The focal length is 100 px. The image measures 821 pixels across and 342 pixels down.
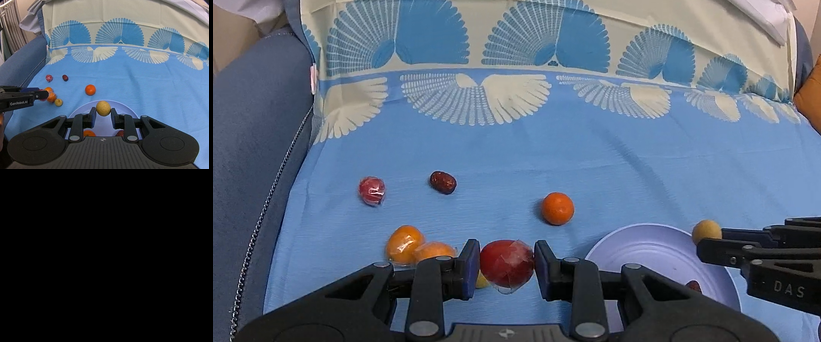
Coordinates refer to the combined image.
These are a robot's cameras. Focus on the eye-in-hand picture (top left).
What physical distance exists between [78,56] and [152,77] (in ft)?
1.287

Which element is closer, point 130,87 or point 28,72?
point 130,87

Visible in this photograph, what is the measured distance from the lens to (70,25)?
1.517 ft

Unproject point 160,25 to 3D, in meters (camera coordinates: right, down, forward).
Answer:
(0.321, -0.349, 0.396)

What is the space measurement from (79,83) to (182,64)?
53.6 centimetres

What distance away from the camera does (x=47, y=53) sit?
20.53 inches

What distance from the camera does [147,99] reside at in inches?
11.10

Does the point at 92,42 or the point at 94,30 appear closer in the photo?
the point at 94,30

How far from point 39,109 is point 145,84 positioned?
1.299 ft

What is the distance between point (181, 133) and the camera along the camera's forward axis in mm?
48

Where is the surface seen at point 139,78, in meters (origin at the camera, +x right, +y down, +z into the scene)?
(0.133, -0.034, 0.348)

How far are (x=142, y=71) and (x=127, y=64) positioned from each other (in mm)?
78

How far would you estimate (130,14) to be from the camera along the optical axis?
396mm

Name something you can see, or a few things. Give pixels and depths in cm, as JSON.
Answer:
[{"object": "orange fruit", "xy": [89, 133], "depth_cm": 20.3}, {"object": "small yellow fruit", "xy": [58, 102], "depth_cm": 29.4}, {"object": "plate", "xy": [125, 107], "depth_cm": 25.2}, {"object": "tan round fruit", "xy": [103, 108], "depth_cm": 13.7}]

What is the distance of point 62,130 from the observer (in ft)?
0.241

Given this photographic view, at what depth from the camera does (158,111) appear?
0.250m

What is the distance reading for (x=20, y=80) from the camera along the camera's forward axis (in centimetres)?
33.7

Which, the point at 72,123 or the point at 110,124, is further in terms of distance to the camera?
the point at 110,124
